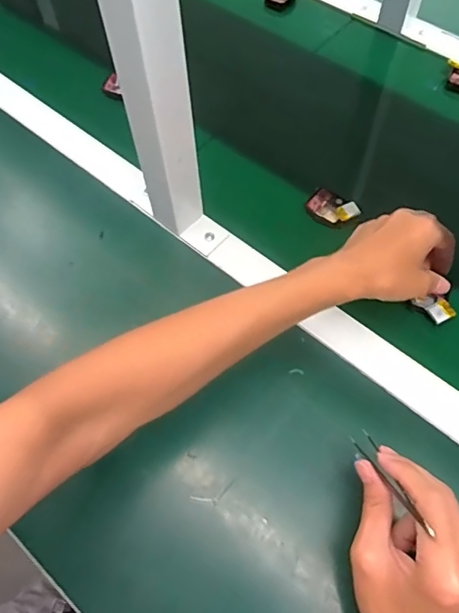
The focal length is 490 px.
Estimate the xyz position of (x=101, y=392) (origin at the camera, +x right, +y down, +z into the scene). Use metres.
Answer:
(-0.082, 0.055, 0.313)

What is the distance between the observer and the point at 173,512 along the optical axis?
405 mm

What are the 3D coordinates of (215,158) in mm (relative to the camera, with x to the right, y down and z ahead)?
(-18, -181, 600)

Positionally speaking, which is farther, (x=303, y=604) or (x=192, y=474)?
(x=192, y=474)

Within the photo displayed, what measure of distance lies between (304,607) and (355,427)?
0.468 feet

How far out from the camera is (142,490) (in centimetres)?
41.6

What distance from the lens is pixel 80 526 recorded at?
40.1cm

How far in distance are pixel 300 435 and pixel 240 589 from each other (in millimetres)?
127

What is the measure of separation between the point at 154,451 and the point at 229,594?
12.8cm

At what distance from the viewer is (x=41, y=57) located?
64.1 cm

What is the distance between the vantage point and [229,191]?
2.031 ft

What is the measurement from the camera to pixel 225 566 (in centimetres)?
38.4

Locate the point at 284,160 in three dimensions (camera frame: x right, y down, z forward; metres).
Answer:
(0.068, -0.182, 0.609)

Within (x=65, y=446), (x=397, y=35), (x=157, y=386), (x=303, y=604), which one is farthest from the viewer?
(x=397, y=35)

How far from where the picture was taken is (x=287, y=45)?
1.792ft

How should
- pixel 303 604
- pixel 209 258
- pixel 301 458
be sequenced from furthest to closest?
pixel 209 258
pixel 301 458
pixel 303 604

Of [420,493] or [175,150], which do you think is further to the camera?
[175,150]

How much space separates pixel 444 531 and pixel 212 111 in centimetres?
48.1

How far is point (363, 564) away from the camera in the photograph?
0.322 meters

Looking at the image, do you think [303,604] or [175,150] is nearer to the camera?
[303,604]

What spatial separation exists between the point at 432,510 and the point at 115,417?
8.13 inches

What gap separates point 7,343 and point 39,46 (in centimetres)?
40.9

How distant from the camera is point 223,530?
0.395 m
